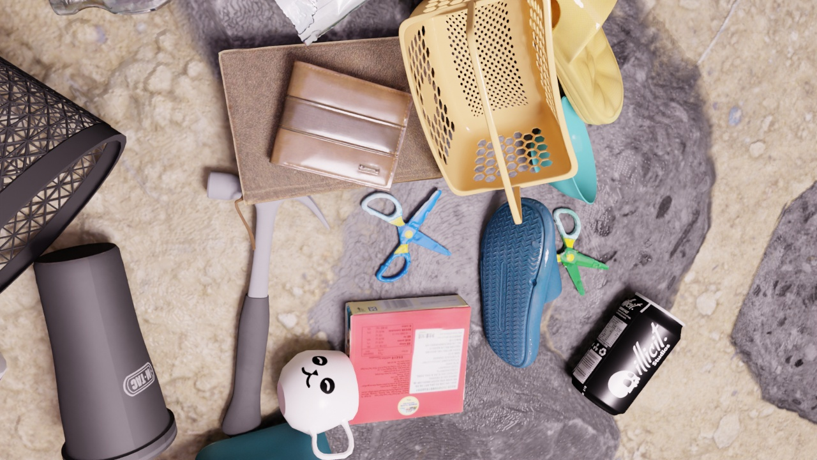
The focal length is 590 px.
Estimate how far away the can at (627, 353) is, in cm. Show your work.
Edges: (661, 307), (591, 401)
True span parallel to the image plane ≈ 15.1 cm
Apparent span = sqrt((661 - 591)^2 + (401 - 307)^2) = 117 px
Distance from the camera = focal length * true span / apparent span = 590 * 15.1 / 117 = 76.1 cm
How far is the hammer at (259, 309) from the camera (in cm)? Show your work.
Edges: (230, 173), (245, 432)
True span parallel to the image plane ≈ 28.3 cm
Apparent span = sqrt((245 - 230)^2 + (432 - 173)^2) = 259 px
Distance from the camera = focal length * true span / apparent span = 590 * 28.3 / 259 = 64.5 cm
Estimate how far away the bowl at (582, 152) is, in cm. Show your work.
Edges: (567, 97), (554, 188)
True span parallel to the image plane ≈ 10.2 cm
Apparent span = sqrt((567 - 554)^2 + (188 - 97)^2) = 92 px
Distance from the camera = focal length * true span / apparent span = 590 * 10.2 / 92 = 65.4 cm
